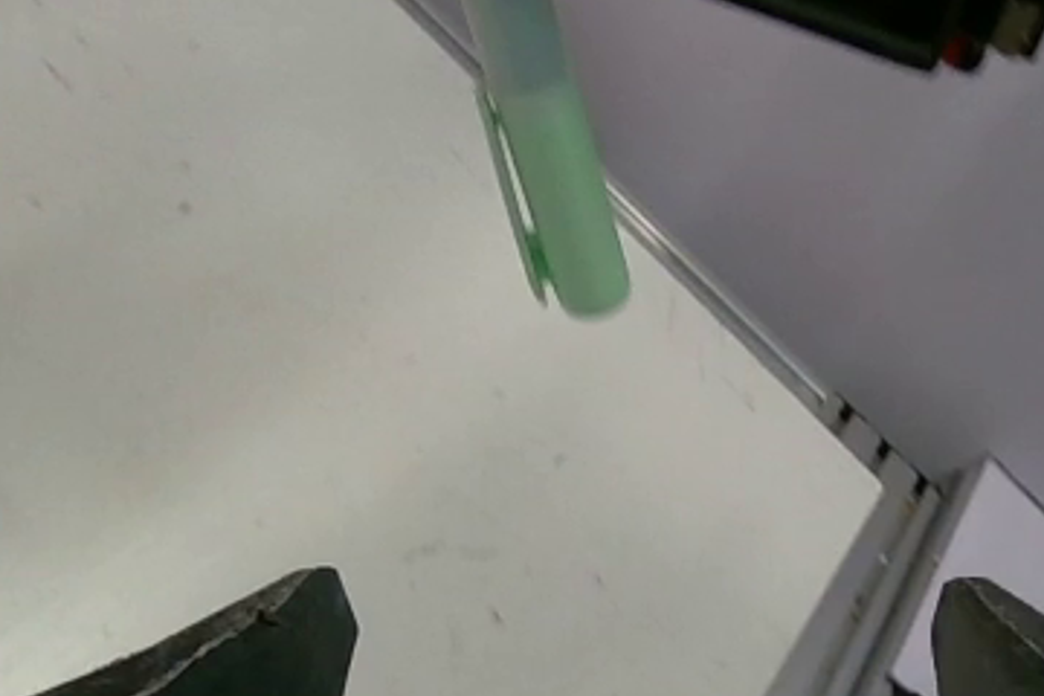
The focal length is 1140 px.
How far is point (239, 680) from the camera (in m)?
0.115
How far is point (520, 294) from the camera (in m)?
0.516
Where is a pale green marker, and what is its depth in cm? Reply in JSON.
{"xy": [535, 114], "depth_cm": 19.1}
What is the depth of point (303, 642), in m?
0.134
